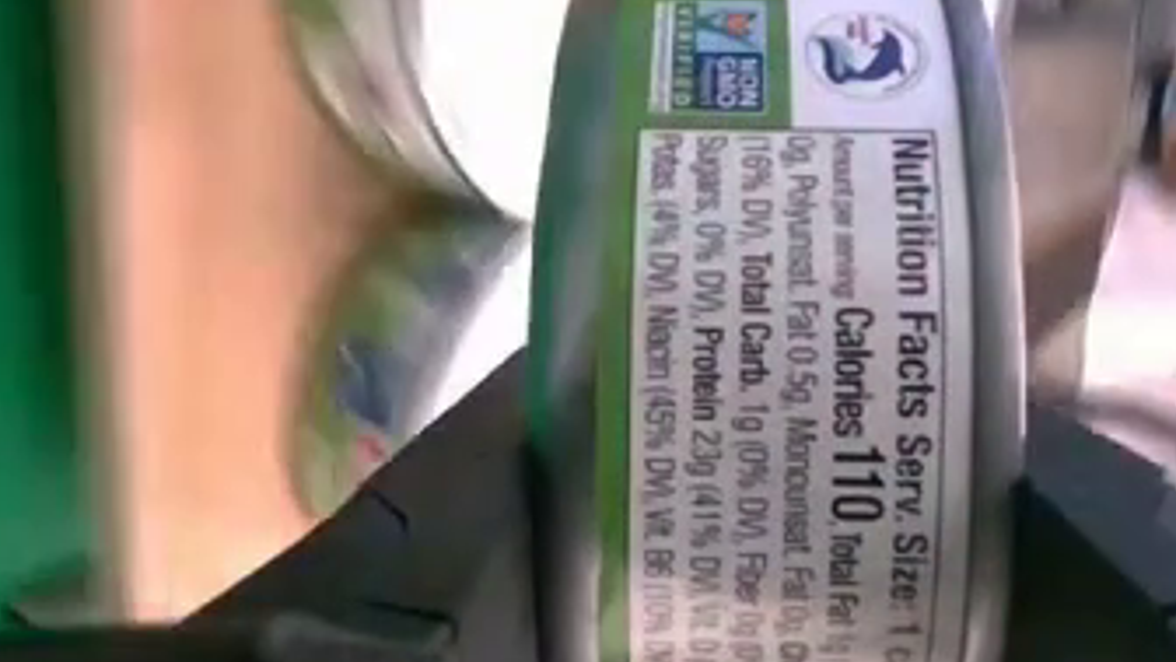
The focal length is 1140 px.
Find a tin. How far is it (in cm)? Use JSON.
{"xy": [775, 355], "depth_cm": 7.7}
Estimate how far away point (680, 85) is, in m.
0.09
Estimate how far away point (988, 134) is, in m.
0.08
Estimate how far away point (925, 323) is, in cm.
7.7
